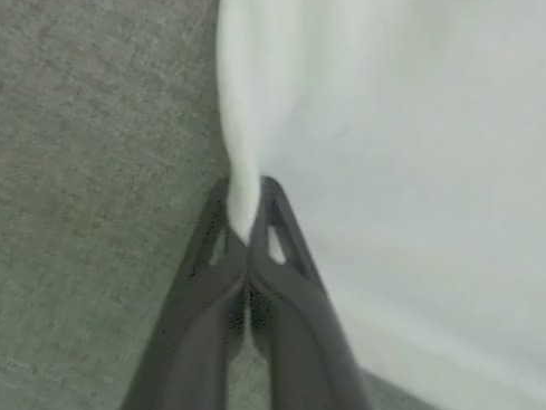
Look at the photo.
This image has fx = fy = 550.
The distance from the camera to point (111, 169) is 123 mm.
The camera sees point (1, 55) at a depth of 112 mm.
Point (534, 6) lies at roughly 127 mm from the camera.
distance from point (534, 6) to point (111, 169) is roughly 104 mm
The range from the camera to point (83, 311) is 126 mm.
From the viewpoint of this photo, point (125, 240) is 127 mm away.
